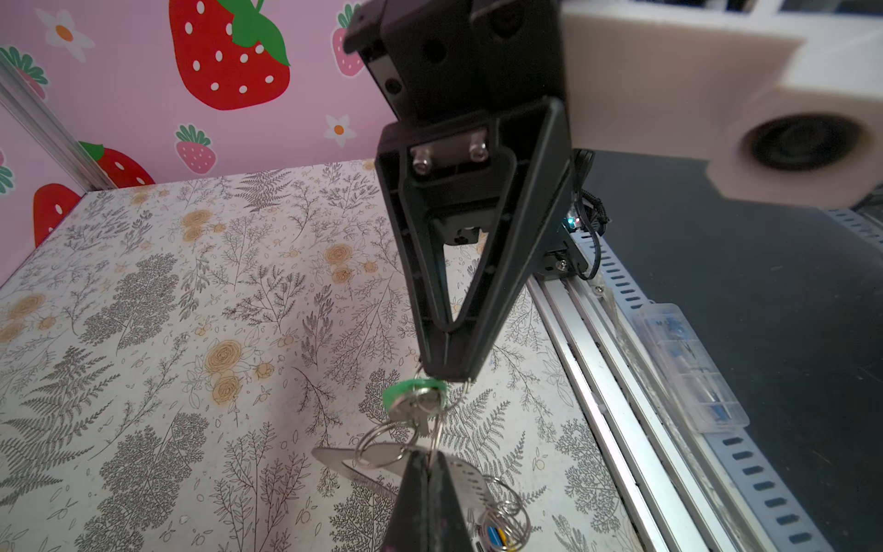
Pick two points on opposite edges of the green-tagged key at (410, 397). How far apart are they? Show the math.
Real size ≈ 1.8 cm
Edge pixels: (389, 386), (440, 412)
Apparent size = √((440 - 389)² + (412 - 386)²) = 57 px
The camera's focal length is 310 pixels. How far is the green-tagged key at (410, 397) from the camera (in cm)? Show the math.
Depth = focal length × real size / apparent size = 310 × 1.8 / 57 = 9.8 cm
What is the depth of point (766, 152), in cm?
8.1
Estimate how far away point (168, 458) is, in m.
0.288
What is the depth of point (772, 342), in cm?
33.7
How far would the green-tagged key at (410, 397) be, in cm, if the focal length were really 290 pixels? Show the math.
Depth = focal length × real size / apparent size = 290 × 1.8 / 57 = 9.2 cm
